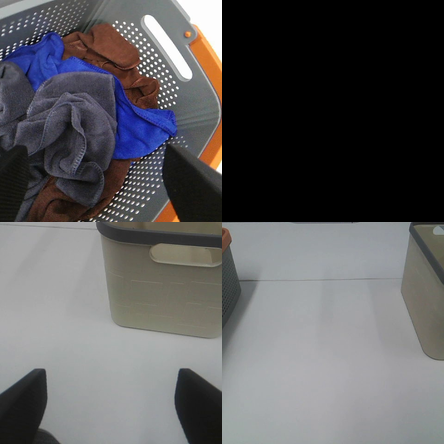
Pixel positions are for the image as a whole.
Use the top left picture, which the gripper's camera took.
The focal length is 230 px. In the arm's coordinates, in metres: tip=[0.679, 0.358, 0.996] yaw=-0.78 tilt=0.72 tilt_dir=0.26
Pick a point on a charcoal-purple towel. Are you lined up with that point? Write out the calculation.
Charcoal-purple towel: at (67, 134)
Where the gripper would land if lowered straight down: (33, 158)
Error right in the image ≈ 0.038 m
Error up in the image ≈ 0.029 m
Image right, in the arm's axes = (cos(yaw), sin(yaw)) = (cos(-0.78), sin(-0.78)) = (0.711, -0.703)
Image up, in the arm's axes = (-sin(yaw), cos(yaw)) = (0.703, 0.711)
Move = error right · image right + error up · image up = 0.038 · (0.711, -0.703) + 0.029 · (0.703, 0.711) = (0.047, -0.006) m
Goal = tip + move = (0.679, 0.358) + (0.047, -0.006) = (0.726, 0.352) m
Distance to move = √(0.047² + (-0.006)²) = 0.047 m
Lined up (within 0.02 m)? 0.047 ≥ 0.02, so no
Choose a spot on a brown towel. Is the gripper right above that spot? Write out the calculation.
Brown towel: at (108, 48)
Where the gripper would land if lowered straight down: (33, 158)
Error right in the image ≈ 0.110 m
Error up in the image ≈ 0.173 m
Image right, in the arm's axes = (cos(yaw), sin(yaw)) = (cos(-0.78), sin(-0.78)) = (0.711, -0.703)
Image up, in the arm's axes = (-sin(yaw), cos(yaw)) = (0.703, 0.711)
Move = error right · image right + error up · image up = 0.110 · (0.711, -0.703) + 0.173 · (0.703, 0.711) = (0.200, 0.046) m
Goal = tip + move = (0.679, 0.358) + (0.200, 0.046) = (0.879, 0.404) m
Distance to move = √(0.200² + 0.046²) = 0.205 m
Lined up (within 0.02 m)? 0.205 ≥ 0.02, so no
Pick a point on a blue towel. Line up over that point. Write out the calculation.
Blue towel: at (133, 125)
Where the gripper would land if lowered straight down: (33, 158)
Error right in the image ≈ 0.154 m
Error up in the image ≈ 0.051 m
Image right, in the arm's axes = (cos(yaw), sin(yaw)) = (cos(-0.78), sin(-0.78)) = (0.711, -0.703)
Image up, in the arm's axes = (-sin(yaw), cos(yaw)) = (0.703, 0.711)
Move = error right · image right + error up · image up = 0.154 · (0.711, -0.703) + 0.051 · (0.703, 0.711) = (0.145, -0.072) m
Goal = tip + move = (0.679, 0.358) + (0.145, -0.072) = (0.824, 0.286) m
Distance to move = √(0.145² + (-0.072)²) = 0.162 m
Already lined up (within 0.02 m)? 0.162 ≥ 0.02, so no
